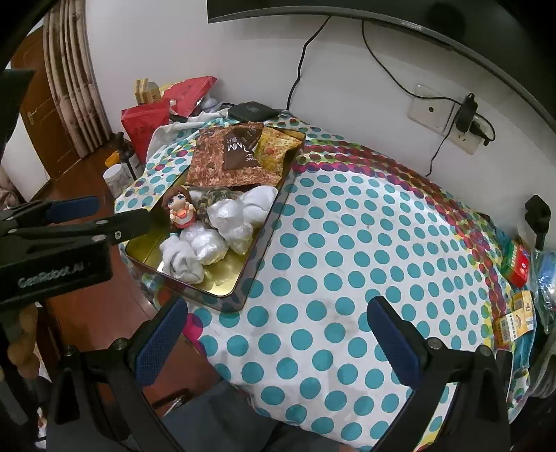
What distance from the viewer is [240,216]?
233 mm

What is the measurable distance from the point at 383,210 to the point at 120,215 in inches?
14.25

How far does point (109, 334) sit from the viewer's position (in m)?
0.778

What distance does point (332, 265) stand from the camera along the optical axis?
27.2 cm

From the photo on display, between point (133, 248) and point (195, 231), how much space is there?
0.289 feet

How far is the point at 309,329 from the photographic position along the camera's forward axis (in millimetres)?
223

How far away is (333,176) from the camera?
0.384 metres

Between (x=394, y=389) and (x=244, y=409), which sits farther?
(x=244, y=409)

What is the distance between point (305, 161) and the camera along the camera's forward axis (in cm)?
40.9

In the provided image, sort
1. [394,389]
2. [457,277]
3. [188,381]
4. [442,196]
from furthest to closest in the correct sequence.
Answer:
[188,381] > [442,196] > [457,277] > [394,389]

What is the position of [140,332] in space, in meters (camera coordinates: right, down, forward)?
(-0.056, 0.040, 0.068)

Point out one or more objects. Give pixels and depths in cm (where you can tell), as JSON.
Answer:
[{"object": "yellow packet", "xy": [278, 149], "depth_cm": 35.3}, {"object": "small brown-haired doll", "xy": [179, 208], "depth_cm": 25.9}, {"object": "wall socket", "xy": [448, 118]}, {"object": "dotted cloth", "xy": [347, 261], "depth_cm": 27.7}, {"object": "gold-lined tin box", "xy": [222, 278], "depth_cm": 25.7}, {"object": "brown snack packet", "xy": [226, 160], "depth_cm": 29.0}]

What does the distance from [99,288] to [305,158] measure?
51.69 inches

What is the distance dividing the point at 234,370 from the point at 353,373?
130 millimetres

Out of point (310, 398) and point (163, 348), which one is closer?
point (163, 348)

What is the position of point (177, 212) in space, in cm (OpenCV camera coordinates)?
(-13.0, -3.0, 25.4)

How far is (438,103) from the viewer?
10.84 inches

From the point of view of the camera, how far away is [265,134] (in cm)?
37.0
